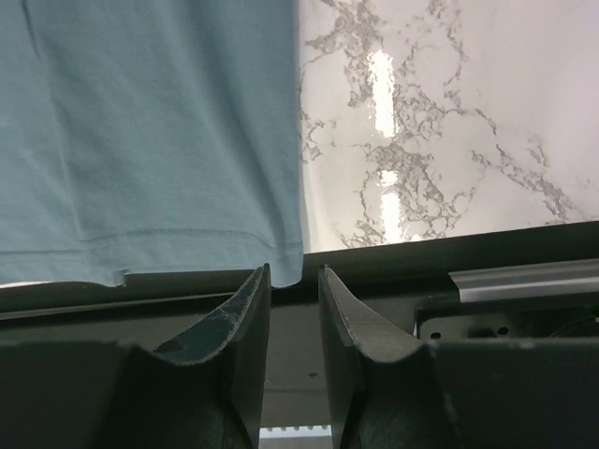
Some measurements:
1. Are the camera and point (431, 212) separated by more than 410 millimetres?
no
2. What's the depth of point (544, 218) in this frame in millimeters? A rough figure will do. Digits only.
200
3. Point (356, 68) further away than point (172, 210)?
no
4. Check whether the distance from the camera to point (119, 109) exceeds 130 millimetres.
yes
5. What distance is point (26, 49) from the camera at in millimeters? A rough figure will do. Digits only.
182
